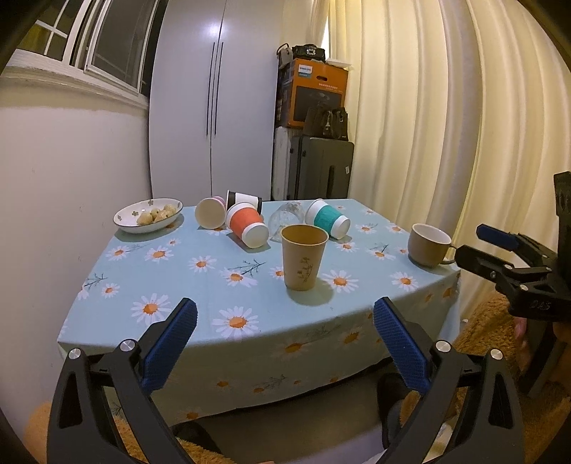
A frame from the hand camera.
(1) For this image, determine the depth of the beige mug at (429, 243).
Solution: About 0.385 m.
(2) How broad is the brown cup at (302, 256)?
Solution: Around 0.056 m, I'd say.
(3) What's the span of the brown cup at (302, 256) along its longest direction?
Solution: 0.104 m end to end.
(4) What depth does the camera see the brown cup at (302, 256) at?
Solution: Looks like 0.304 m.
